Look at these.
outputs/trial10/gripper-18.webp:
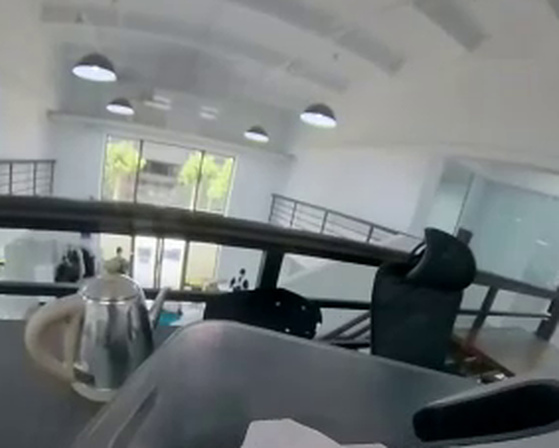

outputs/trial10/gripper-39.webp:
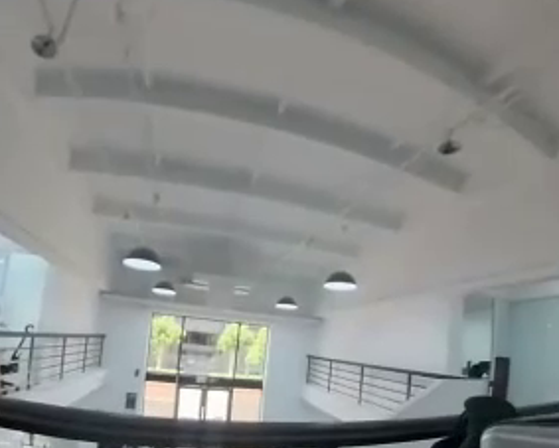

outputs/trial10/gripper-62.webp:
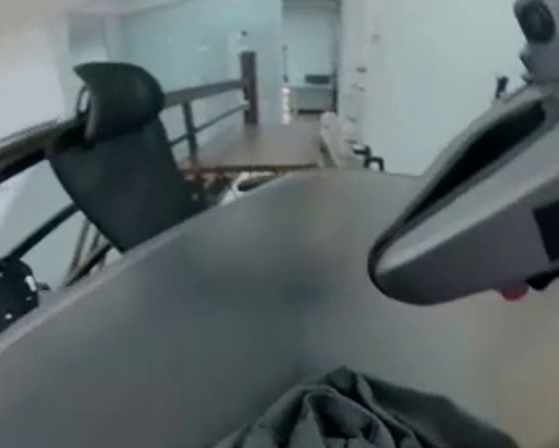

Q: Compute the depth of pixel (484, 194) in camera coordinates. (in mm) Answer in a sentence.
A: It's roughly 79 mm from the lens.
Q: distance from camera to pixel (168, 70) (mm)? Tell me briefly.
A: Looks like 4616 mm.
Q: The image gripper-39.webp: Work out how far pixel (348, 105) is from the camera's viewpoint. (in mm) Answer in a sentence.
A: Pixel (348, 105) sits about 3223 mm away.
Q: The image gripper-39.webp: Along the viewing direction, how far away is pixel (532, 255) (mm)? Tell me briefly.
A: Around 2900 mm.
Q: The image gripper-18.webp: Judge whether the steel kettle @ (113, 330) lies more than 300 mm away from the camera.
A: yes
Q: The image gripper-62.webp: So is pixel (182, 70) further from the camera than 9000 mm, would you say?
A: no
